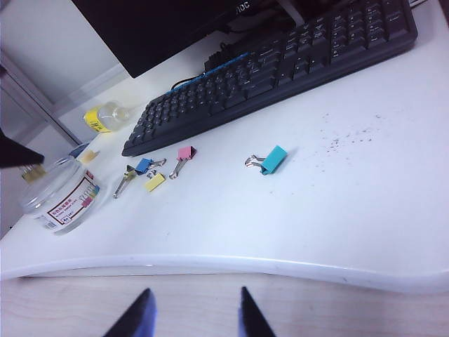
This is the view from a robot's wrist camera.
Which half of the photo would you search to find the jar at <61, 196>, right or left? -> left
If the picture were rotated 270 degrees clockwise, would the jar appear above or below the yellow clip at <158, 179>? -> below
On a slide of this picture viewed from its reverse side, which way from the blue clip at <269, 164> is the pink clip at <186, 152>, right or left? -> right
With one ping from a sonar on the camera, would it pick up the echo off the blue clip at <269, 164> after the one off the jar? -> no
If the pink clip at <186, 152>'s image x-coordinate (increasing rightward) were mistakenly reported using the blue clip at <269, 164>'s, would the value be too large or too small? -> too large
